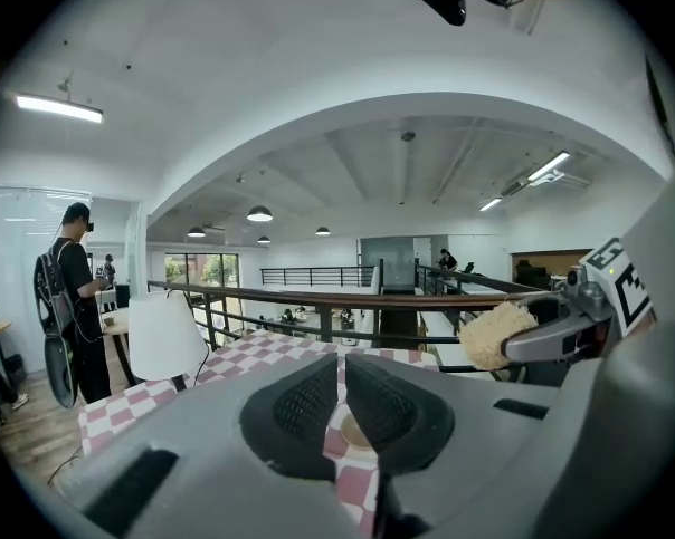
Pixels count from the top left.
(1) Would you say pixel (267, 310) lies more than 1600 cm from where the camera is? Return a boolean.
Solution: false
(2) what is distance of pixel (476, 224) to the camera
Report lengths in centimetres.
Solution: Roughly 523 cm.
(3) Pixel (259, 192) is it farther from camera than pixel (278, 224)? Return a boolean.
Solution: false
